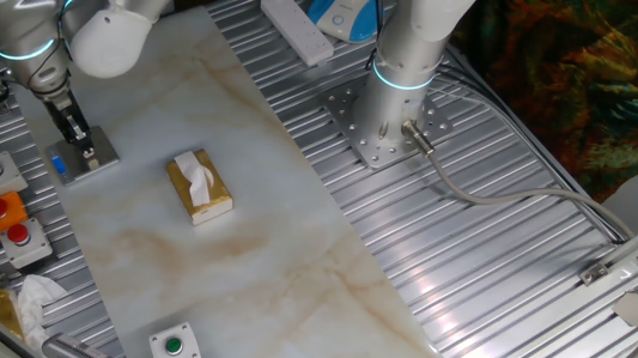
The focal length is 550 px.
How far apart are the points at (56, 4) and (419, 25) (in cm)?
57.8
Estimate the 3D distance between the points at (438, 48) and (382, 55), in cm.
10.3
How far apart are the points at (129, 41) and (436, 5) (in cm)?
49.1
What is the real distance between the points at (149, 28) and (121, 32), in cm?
4.1
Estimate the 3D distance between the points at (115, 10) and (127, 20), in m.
0.02
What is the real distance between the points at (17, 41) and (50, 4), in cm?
9.1
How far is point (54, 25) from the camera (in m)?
0.80
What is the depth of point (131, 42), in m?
0.77
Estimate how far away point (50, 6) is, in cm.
77.1
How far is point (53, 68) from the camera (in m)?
0.90
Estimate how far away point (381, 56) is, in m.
1.05
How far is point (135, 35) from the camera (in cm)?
76.2
